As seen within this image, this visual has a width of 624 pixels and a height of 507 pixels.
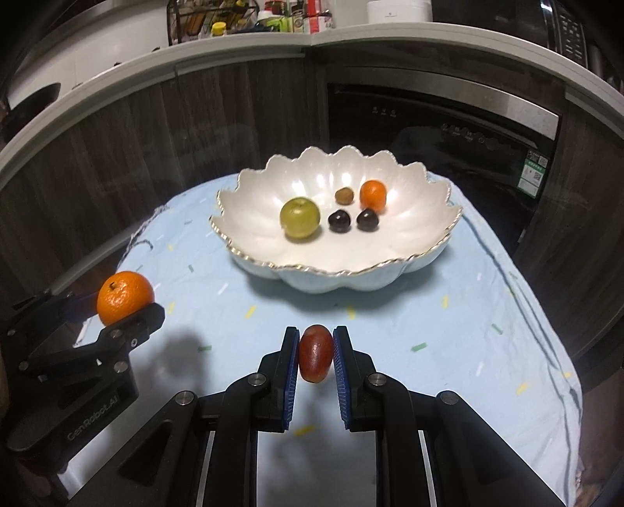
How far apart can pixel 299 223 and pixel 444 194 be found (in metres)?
0.178

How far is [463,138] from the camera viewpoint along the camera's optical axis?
0.356 m

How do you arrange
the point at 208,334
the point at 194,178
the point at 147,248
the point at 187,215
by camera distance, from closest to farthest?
the point at 208,334, the point at 147,248, the point at 187,215, the point at 194,178

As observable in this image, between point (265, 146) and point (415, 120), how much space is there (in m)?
0.399

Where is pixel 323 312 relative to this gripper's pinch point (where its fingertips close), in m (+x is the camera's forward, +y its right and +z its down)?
(0.094, 0.008, 0.003)

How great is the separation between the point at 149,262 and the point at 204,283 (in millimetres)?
119

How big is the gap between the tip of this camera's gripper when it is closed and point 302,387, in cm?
7.1

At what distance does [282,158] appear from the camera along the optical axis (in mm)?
350

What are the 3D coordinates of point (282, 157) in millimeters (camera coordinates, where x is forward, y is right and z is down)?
(350, -47, -178)

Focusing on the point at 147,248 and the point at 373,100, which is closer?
the point at 147,248

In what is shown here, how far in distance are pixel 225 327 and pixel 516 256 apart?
0.544 m

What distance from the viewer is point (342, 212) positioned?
288 mm

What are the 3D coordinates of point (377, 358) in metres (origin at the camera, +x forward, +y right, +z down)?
(0.185, 0.054, 0.073)

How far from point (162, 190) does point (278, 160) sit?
0.342m

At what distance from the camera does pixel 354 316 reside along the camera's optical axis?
8.54 inches

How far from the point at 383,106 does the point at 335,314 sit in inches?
20.10

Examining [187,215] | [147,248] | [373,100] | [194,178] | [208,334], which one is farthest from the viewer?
[194,178]

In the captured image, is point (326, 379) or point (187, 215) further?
point (187, 215)

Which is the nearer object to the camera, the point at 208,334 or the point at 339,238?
the point at 208,334

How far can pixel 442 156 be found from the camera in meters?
0.423

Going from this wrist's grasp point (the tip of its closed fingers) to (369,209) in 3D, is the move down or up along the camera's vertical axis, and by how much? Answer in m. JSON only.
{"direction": "up", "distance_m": 0.111}

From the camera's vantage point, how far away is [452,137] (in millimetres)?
374

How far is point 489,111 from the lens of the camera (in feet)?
0.901

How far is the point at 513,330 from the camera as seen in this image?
17.5 centimetres

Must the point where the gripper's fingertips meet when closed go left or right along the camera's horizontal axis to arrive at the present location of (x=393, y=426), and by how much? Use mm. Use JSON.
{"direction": "right", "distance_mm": 20}

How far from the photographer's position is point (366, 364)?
0.086 metres

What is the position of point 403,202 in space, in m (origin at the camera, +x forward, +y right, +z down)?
(0.311, 0.127, -0.095)
